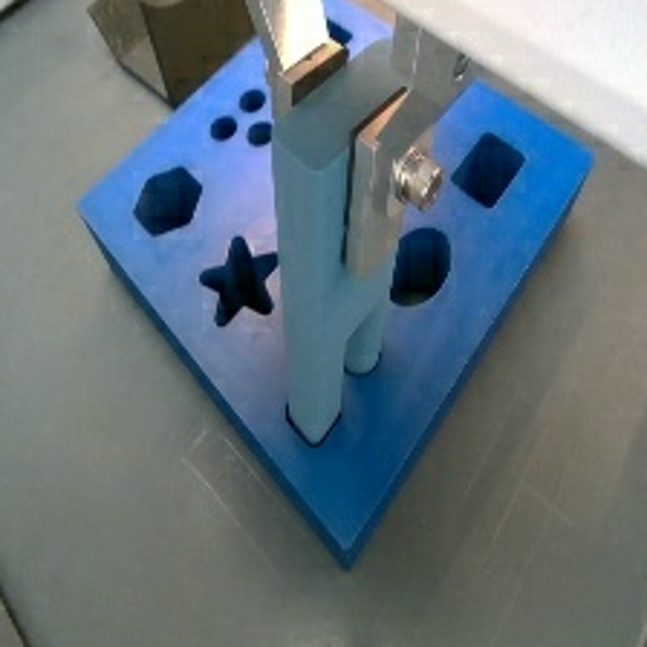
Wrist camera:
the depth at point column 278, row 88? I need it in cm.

Around 12.8cm

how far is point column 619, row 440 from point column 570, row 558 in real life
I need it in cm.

Around 6.2cm

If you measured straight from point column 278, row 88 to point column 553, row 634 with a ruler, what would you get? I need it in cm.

Around 22.8cm

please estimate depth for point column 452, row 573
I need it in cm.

Around 23.7cm

